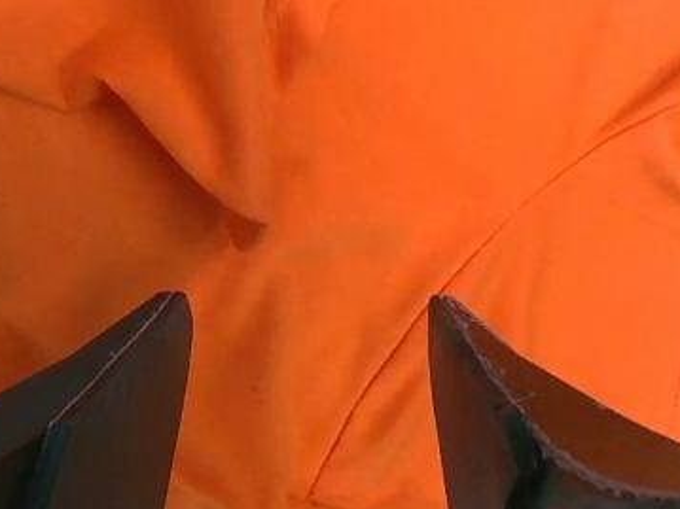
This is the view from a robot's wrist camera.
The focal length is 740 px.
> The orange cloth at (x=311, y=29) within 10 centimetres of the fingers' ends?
Yes.
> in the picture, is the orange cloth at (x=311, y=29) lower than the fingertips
No.
